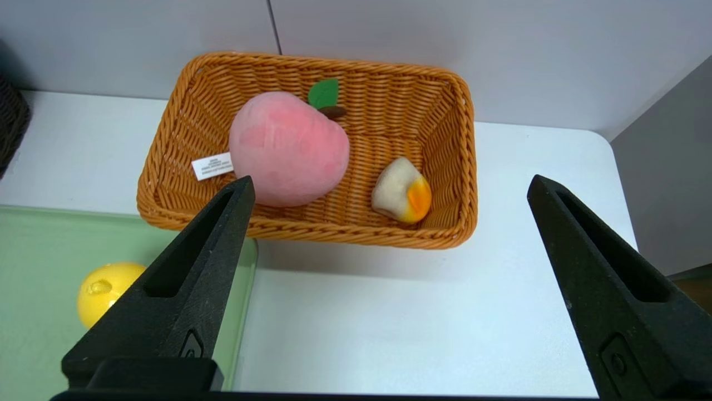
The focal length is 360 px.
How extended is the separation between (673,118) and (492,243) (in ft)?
1.80

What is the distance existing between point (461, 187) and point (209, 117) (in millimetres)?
278

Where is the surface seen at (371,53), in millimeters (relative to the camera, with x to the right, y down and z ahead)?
(13, -155, 374)

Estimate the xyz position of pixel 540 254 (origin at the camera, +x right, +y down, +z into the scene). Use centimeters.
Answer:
(19.7, 5.6, 38.9)

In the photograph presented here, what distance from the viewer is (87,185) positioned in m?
0.42

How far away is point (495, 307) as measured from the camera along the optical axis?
0.36m

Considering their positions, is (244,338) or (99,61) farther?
(99,61)

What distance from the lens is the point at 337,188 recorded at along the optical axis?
40.5 centimetres

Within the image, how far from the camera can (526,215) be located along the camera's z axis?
0.41m

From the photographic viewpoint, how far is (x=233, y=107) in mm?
417

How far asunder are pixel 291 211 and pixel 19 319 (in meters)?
0.28

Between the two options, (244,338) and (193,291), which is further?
(244,338)

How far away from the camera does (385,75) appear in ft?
1.25

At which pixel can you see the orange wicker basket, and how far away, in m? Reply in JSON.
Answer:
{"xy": [461, 167], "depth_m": 0.328}

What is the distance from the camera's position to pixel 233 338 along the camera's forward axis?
345 millimetres

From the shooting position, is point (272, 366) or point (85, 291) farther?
point (272, 366)

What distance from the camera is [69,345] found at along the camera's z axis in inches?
13.39

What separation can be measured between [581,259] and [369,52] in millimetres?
334
